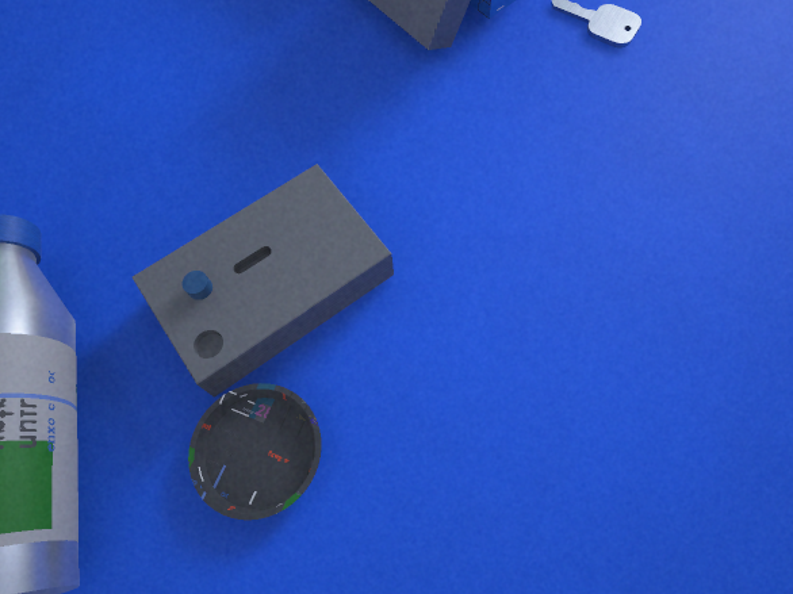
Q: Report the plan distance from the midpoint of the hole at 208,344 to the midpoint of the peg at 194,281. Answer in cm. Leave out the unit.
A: 2.6
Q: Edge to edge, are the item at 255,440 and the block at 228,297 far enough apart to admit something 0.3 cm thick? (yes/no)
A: Yes.
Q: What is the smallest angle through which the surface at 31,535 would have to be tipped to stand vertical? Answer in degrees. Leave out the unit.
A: 32
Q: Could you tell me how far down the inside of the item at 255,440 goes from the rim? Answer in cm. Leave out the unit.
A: 0.7
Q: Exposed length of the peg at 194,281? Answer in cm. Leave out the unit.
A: 0.7
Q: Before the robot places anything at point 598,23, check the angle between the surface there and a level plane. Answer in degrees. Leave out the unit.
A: 1
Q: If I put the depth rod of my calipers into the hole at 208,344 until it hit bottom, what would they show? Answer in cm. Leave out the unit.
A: 0.5
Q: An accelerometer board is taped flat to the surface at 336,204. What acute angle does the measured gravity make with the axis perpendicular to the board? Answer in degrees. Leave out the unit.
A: 0
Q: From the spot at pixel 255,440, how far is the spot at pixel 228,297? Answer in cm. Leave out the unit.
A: 6.2
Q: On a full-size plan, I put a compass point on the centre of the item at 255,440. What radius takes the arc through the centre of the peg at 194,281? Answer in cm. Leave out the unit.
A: 7.1
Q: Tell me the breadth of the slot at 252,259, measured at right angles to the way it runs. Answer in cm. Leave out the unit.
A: 0.6
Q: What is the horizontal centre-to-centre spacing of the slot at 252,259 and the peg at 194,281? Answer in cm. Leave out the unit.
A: 2.5
